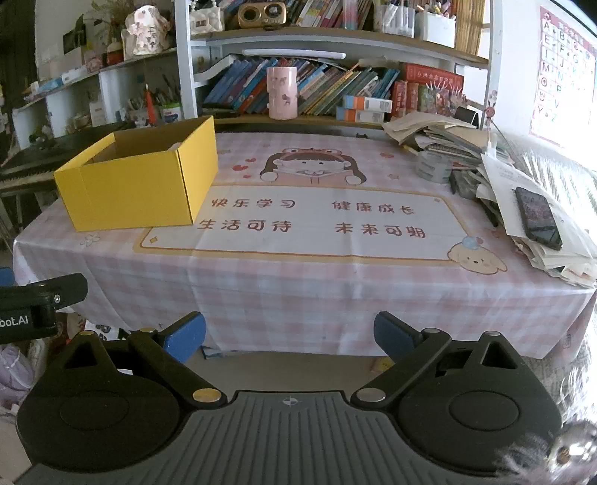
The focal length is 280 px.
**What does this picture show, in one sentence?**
It shows a cloth-covered table in a cluttered room with bookshelves behind it, seen from a camera above black gripper parts.

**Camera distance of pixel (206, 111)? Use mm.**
Around 821 mm.

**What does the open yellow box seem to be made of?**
Cardboard or stiff paper

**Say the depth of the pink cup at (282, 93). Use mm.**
Around 724 mm.

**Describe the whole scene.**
A table covered with a pink and white checkered cloth, printed with Chinese text and cartoon figures, holds an open yellow box, a pink cup and a messy stack of papers with a phone on top. Behind it are shelves filled with books and small items. Black robotic gripper parts with blue tips are visible along the bottom of the view.

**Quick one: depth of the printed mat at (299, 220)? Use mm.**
Around 409 mm.

